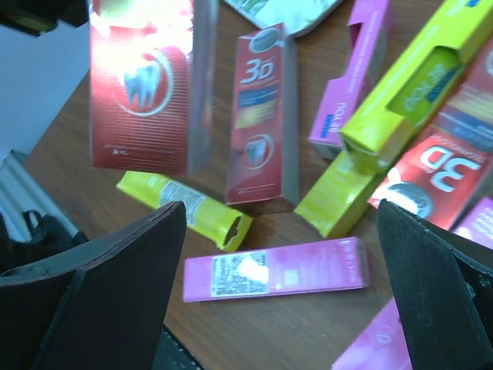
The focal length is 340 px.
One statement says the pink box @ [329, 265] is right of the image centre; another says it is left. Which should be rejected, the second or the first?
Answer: the second
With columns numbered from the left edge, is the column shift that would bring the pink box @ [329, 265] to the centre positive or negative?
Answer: negative
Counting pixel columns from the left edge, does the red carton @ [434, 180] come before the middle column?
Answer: no
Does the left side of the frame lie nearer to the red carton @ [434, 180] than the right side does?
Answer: no
